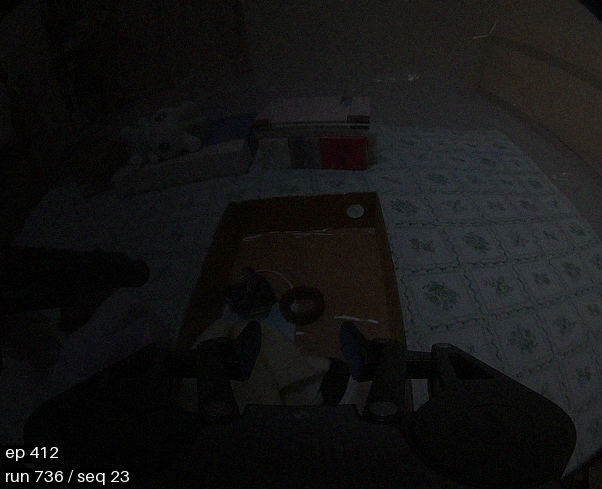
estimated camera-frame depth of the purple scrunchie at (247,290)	308 millimetres
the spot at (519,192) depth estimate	459 millimetres
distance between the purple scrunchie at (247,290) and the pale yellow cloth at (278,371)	112 millimetres
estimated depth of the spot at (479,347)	272 millimetres
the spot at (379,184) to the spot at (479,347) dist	332 millimetres
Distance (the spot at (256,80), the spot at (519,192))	1215 millimetres
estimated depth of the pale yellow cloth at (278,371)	222 millimetres
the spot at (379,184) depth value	490 millimetres
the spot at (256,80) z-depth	1154 millimetres
